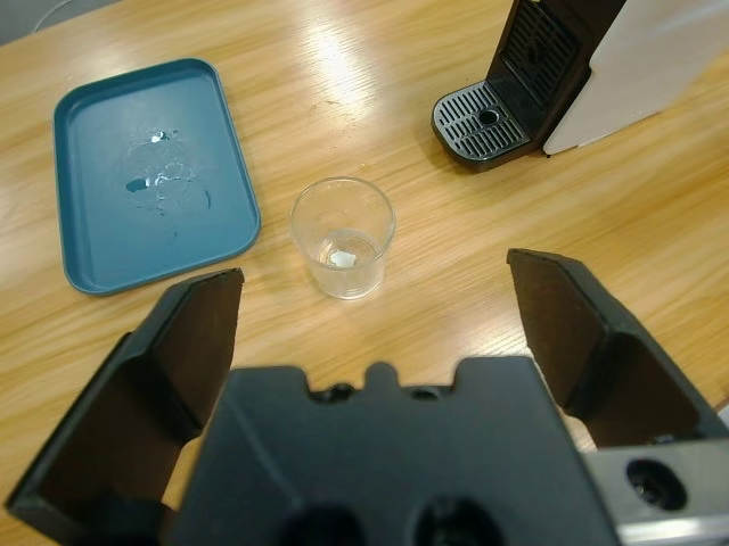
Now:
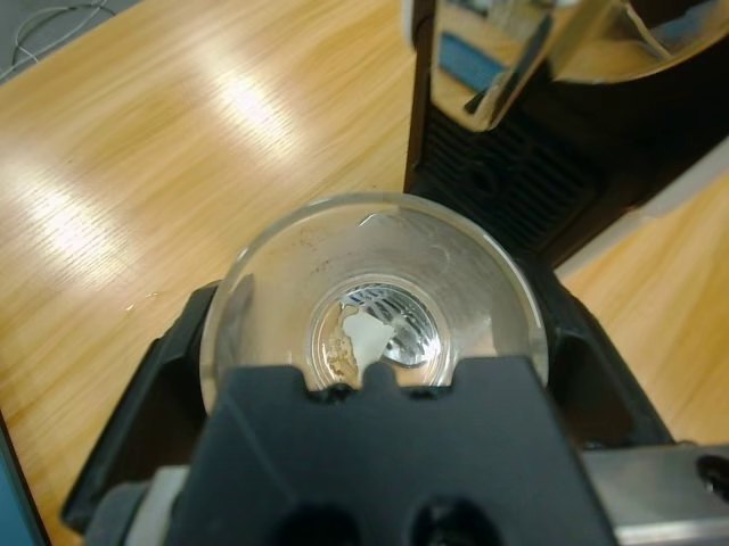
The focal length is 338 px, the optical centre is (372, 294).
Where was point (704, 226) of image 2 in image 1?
[658, 152]
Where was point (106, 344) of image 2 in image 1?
[299, 115]
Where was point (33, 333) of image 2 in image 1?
[258, 100]
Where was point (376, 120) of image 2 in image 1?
[478, 42]
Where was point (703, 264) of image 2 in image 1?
[649, 169]
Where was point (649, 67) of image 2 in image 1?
out of view
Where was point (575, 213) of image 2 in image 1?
[567, 67]
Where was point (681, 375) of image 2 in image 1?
[612, 216]
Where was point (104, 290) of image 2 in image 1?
[301, 89]
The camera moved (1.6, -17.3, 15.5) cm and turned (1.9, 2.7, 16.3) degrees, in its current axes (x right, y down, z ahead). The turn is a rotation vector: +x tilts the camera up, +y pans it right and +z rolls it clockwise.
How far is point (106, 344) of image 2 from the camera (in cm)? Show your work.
In image 1: (299, 115)
Lens distortion: small
Without the rotation = (299, 115) rotated by (-1.9, -2.7, -16.3) degrees = (238, 156)
Disparity in y = 156 − 344 = -188 px
Pixels from centre = 156 − 294 = -138 px
Depth = (focal length × move down − pixels from centre × move ahead) ÷ disparity = (338 × (-17.3) − (-138) × 15.5) ÷ (-188) = (-5847.4 − (-2139)) ÷ (-188) = -3708.4 ÷ (-188) = 19.7 cm
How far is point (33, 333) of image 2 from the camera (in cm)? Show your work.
In image 1: (258, 100)
Lens distortion: small
Without the rotation = (258, 100) rotated by (-1.9, -2.7, -16.3) degrees = (193, 153)
Disparity in y = 153 − 333 = -180 px
Pixels from centre = 153 − 294 = -141 px
Depth = (focal length × move down − pixels from centre × move ahead) ÷ disparity = (338 × (-17.3) − (-141) × 15.5) ÷ (-180) = (-5847.4 − (-2185.5)) ÷ (-180) = -3661.9 ÷ (-180) = 20.3 cm
